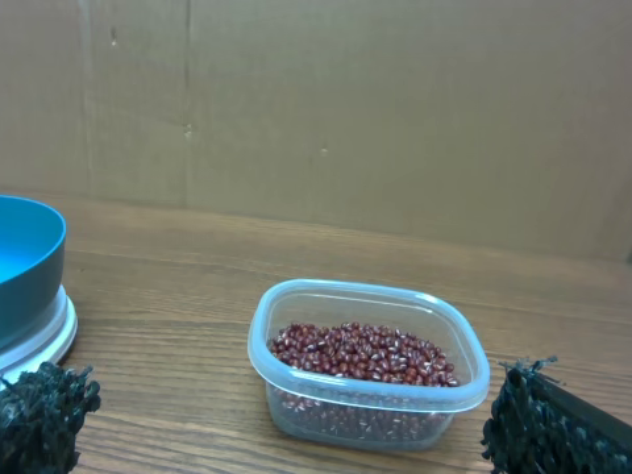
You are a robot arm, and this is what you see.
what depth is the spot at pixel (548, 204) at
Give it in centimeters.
61.0 cm
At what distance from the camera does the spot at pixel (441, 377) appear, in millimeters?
300 mm
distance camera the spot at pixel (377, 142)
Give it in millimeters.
578 mm
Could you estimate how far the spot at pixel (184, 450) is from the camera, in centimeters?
27.3 cm
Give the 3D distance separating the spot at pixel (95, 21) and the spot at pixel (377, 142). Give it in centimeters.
39.3 cm
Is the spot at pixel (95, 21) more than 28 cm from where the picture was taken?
yes
